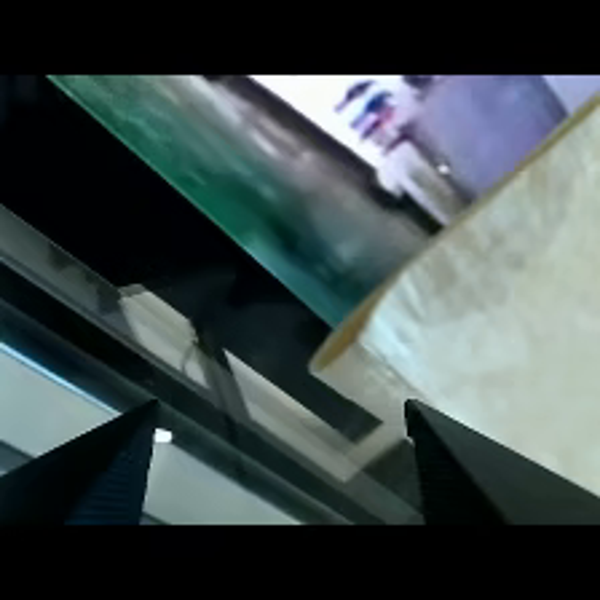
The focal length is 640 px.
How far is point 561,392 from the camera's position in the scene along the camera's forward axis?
0.249 meters

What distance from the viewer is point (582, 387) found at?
0.251 m

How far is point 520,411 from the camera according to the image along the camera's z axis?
247 mm

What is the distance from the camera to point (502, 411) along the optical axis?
244 millimetres

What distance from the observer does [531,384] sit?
24.2 centimetres

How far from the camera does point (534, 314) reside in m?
0.226

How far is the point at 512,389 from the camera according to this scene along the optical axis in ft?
0.788
